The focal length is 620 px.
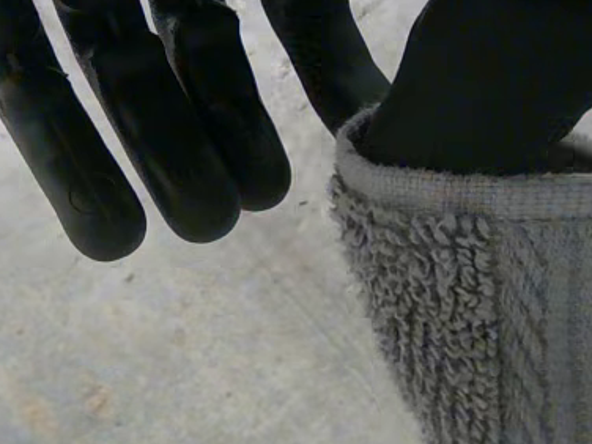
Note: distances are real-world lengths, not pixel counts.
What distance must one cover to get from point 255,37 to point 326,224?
258mm

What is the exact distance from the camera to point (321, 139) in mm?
769

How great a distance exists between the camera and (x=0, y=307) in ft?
2.175

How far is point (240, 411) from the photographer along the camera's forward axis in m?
0.674

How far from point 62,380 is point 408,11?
2.066 ft

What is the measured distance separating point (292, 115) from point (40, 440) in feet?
1.543

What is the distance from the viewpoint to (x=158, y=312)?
2.256 ft

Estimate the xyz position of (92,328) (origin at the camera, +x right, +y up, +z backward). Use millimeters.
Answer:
(-226, -118, -672)

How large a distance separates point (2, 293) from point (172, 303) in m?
0.187

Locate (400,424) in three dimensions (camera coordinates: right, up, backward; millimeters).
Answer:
(119, -230, -698)

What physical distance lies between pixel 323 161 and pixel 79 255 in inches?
12.14

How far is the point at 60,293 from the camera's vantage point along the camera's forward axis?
2.220 ft

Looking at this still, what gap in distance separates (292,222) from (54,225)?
27.4 cm

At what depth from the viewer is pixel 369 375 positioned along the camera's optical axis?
2.317ft

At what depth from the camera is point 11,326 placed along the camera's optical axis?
2.165ft

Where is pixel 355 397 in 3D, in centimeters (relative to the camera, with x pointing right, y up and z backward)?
(6.7, -20.0, -69.8)

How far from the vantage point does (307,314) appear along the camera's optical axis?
71.3 centimetres

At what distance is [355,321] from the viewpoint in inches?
28.33
